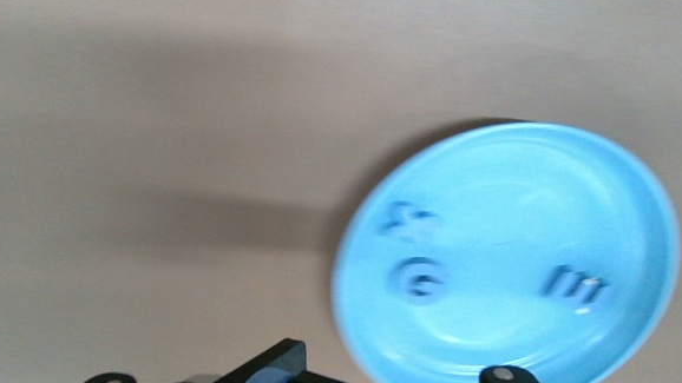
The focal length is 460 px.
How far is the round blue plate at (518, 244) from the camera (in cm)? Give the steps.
Actual span ~ 19.3 cm
Edge pixels: (339, 249), (676, 268)
Apparent span = sqrt((676 - 339)**2 + (268 - 249)**2) = 338 px
Depth = focal length * actual span / apparent span = 460 * 19.3 / 338 = 26.3 cm
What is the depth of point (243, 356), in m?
0.309
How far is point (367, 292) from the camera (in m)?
0.281
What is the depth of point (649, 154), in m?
0.264
